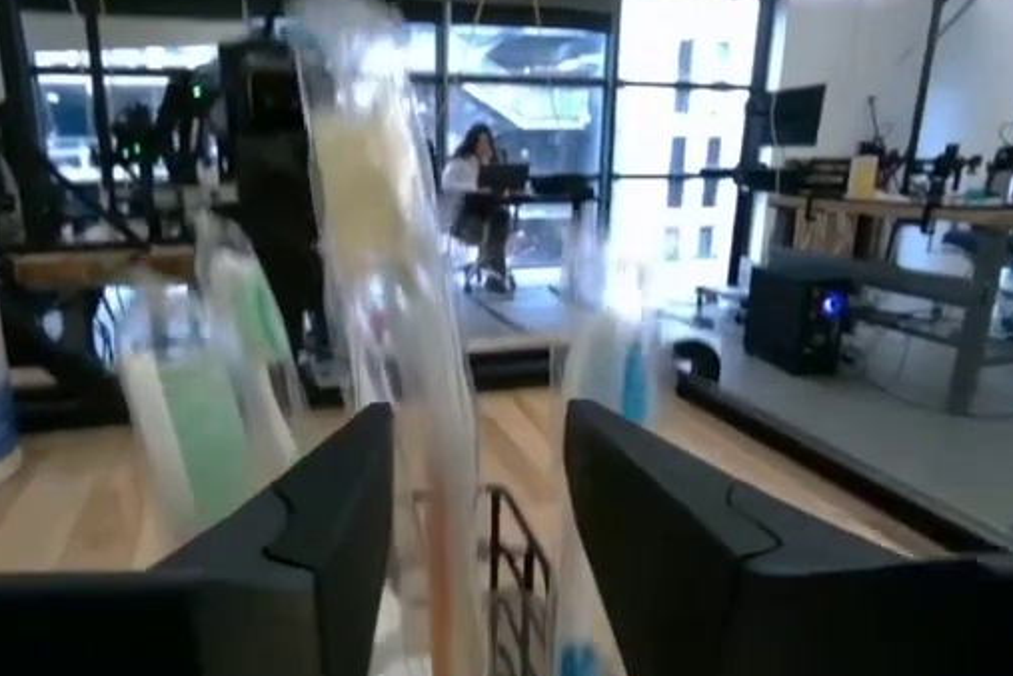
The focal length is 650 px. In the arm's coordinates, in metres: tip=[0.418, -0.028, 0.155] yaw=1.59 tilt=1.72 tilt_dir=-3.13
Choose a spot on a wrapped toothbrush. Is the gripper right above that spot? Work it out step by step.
Wrapped toothbrush: pixel (374, 251)
Where the gripper would land: below the image
Offset right in the image ≈ -0.022 m
Offset up in the image ≈ 0.046 m
Image right, in the arm's axes = (cos(yaw), sin(yaw)) = (cos(1.59), sin(1.59)) = (-0.019, 1.000)
Image up, in the arm's axes = (-sin(yaw), cos(yaw)) = (-1.000, -0.019)
Move = offset right × image right + offset up × image up = -0.022 × (-0.019, 1.000) + 0.046 × (-1.000, -0.019) = (-0.046, -0.023) m
Goal = tip + move = (0.418, -0.028) + (-0.046, -0.023) = (0.372, -0.051) m
Length of the move = √((-0.046)² + (-0.023)²) = 0.051 m
Lined up (within 0.02 m)? 0.051 ≥ 0.02, so no
